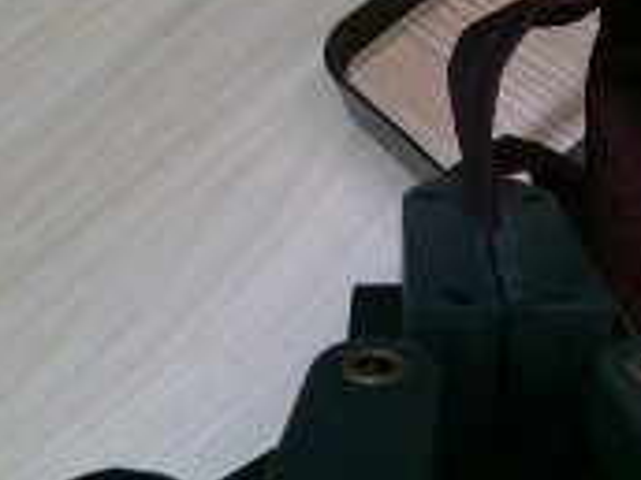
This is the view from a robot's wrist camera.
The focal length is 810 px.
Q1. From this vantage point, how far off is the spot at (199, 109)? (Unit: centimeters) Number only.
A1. 33.4

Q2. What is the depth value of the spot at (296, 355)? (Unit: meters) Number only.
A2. 0.276

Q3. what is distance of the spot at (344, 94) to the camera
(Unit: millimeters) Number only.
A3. 296

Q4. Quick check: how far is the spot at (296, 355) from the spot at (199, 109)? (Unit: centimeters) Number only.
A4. 11.5

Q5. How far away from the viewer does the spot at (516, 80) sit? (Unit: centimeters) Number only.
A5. 28.8

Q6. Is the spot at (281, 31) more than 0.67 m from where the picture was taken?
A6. no

